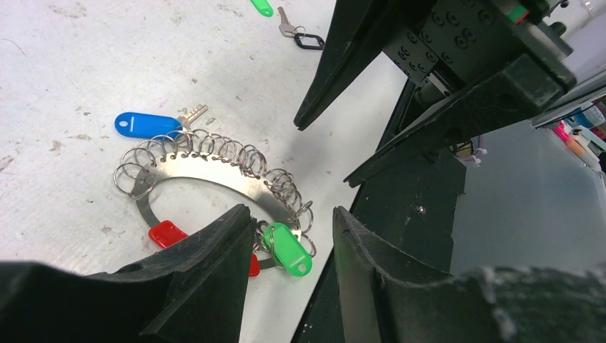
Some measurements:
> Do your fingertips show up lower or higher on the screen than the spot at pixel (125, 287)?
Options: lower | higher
higher
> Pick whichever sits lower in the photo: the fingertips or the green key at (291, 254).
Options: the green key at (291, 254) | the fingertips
the green key at (291, 254)
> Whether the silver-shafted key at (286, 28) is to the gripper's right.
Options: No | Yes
No
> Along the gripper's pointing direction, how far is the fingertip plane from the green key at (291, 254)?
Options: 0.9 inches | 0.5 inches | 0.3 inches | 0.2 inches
0.9 inches
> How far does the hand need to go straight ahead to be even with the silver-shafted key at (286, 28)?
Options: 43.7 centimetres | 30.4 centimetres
30.4 centimetres
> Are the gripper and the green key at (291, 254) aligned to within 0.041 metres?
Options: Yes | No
No
